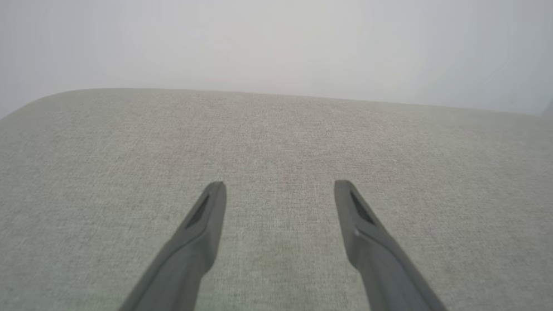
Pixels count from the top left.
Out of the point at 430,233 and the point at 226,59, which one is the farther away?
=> The point at 226,59.
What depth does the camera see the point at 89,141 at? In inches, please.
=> ~10.8 inches.
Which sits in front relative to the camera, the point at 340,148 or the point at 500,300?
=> The point at 500,300.
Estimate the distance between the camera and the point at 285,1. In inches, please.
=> ~18.6 inches.
